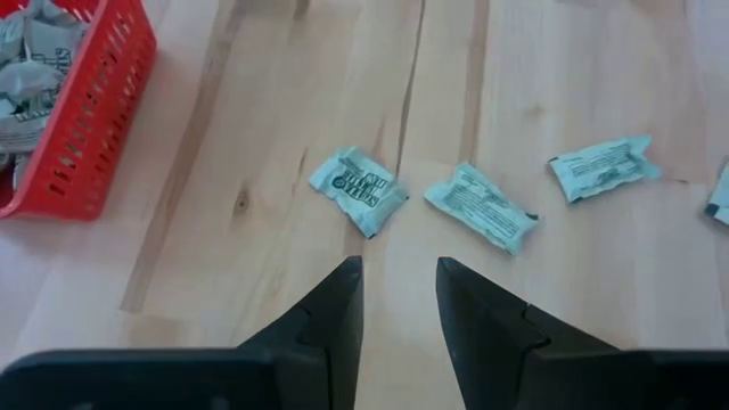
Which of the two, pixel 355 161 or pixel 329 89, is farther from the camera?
pixel 329 89

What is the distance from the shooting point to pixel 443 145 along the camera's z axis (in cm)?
21.7

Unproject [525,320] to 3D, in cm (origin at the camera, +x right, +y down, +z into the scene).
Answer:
(2.9, 2.0, 6.7)

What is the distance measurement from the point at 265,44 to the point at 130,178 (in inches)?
4.65

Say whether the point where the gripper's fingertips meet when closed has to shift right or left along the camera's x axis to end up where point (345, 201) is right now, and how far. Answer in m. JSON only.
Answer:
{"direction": "left", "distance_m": 0.022}

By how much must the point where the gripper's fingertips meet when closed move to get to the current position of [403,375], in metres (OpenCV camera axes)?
(0.007, 0.062, 0.068)

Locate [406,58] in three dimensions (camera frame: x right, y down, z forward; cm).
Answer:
(2.5, -9.7, 23.8)

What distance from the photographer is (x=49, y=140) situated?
0.520ft

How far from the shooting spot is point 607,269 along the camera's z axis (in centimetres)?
19.3

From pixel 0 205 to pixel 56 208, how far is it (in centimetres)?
6.0

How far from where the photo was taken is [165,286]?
0.629ft

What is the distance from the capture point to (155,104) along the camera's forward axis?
227 millimetres

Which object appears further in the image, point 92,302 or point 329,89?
point 329,89

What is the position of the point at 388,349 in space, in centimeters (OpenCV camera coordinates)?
(1.0, 6.9, 18.2)

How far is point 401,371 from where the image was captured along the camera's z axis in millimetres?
178

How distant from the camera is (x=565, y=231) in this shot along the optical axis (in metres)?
0.200

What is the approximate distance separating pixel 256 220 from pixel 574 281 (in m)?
0.172

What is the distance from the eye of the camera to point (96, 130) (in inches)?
7.44

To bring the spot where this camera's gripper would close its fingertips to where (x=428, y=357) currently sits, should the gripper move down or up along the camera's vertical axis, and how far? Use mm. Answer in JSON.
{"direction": "down", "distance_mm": 54}

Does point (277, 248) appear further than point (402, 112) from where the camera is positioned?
No

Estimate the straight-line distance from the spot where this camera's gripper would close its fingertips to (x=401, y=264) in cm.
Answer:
8.6

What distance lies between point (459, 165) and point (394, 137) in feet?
0.137

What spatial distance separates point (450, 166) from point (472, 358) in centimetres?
14.8

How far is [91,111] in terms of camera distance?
18.3 cm
